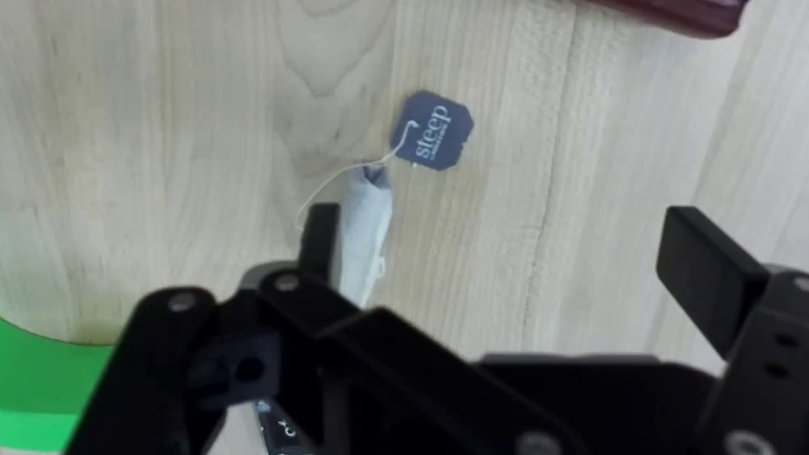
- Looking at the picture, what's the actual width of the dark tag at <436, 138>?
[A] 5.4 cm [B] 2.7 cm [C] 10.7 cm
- B
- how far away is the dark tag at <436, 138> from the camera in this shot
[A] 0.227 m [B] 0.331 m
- A
